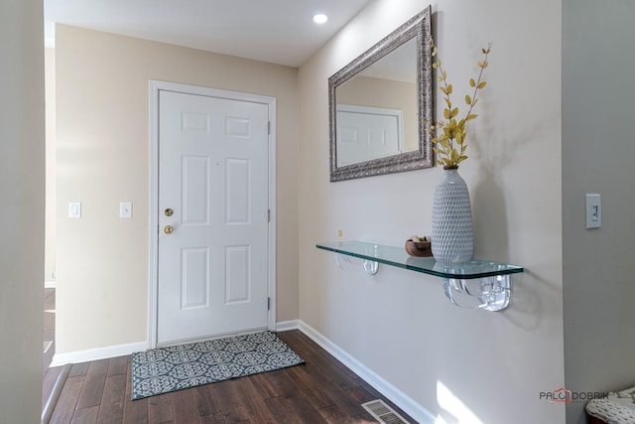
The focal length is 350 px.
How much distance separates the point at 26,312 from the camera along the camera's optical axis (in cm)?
123

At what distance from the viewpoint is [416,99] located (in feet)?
6.05

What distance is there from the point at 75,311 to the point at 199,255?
3.06 feet

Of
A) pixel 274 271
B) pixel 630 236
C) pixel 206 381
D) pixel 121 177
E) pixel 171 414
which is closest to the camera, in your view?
pixel 630 236

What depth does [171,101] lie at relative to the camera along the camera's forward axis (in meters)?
2.86

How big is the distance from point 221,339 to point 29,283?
1899 mm

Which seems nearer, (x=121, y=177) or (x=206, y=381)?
(x=206, y=381)

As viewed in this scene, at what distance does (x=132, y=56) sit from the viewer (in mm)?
2734

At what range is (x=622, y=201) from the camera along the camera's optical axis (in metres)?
1.33

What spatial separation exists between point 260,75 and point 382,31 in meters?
1.38

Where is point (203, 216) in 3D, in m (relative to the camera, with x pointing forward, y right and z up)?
(2.96, -0.95, -0.04)

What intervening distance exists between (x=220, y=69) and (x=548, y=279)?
2.82 m

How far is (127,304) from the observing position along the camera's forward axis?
272 cm

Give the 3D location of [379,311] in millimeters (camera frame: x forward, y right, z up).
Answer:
(2180, 381, -610)

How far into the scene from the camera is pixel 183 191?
2.89m

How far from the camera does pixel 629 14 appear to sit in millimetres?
1365

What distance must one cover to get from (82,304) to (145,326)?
0.47 meters

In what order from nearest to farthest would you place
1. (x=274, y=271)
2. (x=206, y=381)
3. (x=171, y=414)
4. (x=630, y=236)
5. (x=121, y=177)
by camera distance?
(x=630, y=236) < (x=171, y=414) < (x=206, y=381) < (x=121, y=177) < (x=274, y=271)

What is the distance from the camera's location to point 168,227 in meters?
2.84

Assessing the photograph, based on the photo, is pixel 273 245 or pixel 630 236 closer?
pixel 630 236

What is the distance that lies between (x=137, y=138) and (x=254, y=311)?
1.72 m

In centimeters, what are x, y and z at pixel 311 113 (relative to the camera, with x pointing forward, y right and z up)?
(305, -6, 84)
